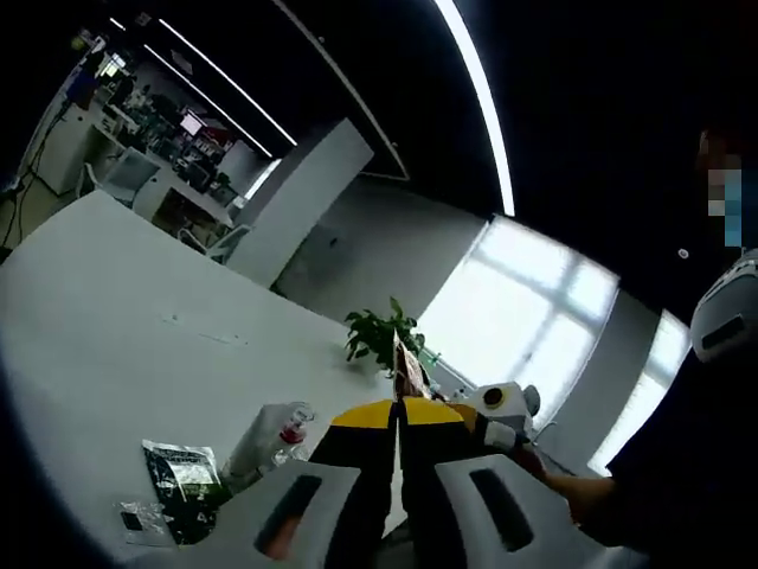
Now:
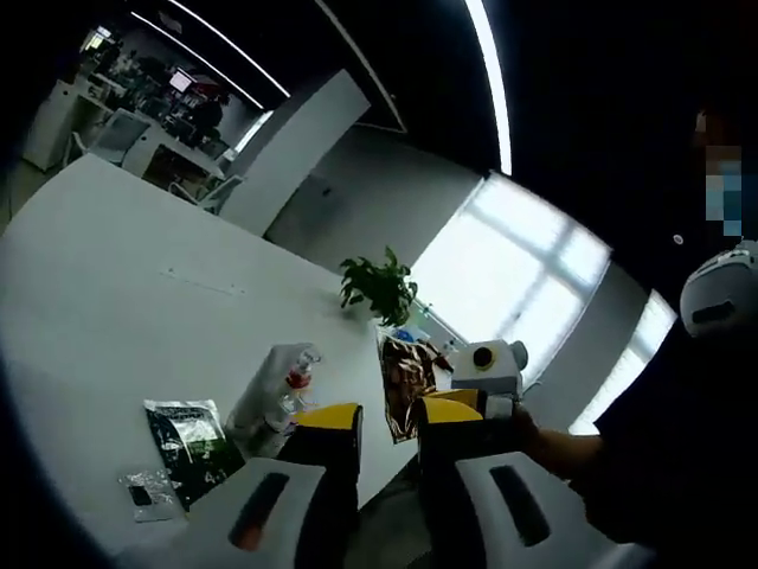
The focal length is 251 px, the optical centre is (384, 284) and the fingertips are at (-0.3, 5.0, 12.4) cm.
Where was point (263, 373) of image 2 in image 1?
[254, 431]
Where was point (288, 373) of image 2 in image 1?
[281, 430]
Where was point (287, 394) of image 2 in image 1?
[281, 449]
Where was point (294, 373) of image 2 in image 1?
[288, 430]
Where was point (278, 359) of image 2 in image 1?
[269, 418]
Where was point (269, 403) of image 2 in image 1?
[262, 457]
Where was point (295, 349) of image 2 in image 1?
[287, 408]
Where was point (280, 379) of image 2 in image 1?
[272, 436]
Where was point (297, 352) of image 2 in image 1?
[290, 411]
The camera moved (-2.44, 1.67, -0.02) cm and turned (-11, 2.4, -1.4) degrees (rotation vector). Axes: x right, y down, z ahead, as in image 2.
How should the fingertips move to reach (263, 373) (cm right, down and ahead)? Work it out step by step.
In image 1: (254, 431)
Lens distortion: too large to triangulate
Estimated depth ~ 23.5 cm
Right of the camera ~ -12.9 cm
Down from the camera ~ 9.6 cm
From the fingertips = (right, down, depth) - fingertips = (-12.9, 9.6, 23.5) - (-0.3, 5.0, 12.4) = (-12.6, 4.6, 11.1) cm
Between the fingers? no
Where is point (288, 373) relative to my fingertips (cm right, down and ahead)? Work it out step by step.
In image 1: (281, 430)
Lens distortion: too large to triangulate
Estimated depth ~ 28.2 cm
Right of the camera ~ -11.9 cm
Down from the camera ~ 11.1 cm
From the fingertips = (right, down, depth) - fingertips = (-11.9, 11.1, 28.2) - (-0.3, 5.0, 12.4) = (-11.6, 6.1, 15.8) cm
Between the fingers? no
